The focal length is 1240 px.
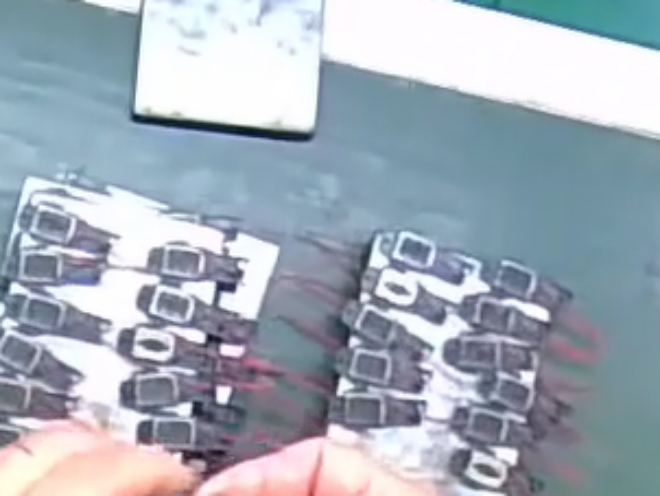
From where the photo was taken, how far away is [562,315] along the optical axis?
1.784 feet

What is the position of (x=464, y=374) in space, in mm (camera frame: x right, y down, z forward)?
(55, 53, 531)

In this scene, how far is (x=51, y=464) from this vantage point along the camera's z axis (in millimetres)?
370

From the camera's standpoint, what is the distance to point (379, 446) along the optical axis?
526mm

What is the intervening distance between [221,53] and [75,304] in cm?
13.4

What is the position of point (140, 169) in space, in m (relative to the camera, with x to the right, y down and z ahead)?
(-0.083, -0.034, 0.536)

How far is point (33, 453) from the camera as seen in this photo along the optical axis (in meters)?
0.373

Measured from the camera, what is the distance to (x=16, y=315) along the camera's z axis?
482 millimetres

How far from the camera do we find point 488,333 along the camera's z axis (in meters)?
0.534

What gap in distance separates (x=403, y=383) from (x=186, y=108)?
15.0cm

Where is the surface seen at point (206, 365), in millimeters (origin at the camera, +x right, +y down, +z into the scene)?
(-50, 47, 498)

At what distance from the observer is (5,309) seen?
1.588 feet

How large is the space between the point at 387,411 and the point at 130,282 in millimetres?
121

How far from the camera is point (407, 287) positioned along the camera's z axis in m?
0.526

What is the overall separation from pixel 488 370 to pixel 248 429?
10.4 centimetres

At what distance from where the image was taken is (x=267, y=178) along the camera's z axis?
548 mm
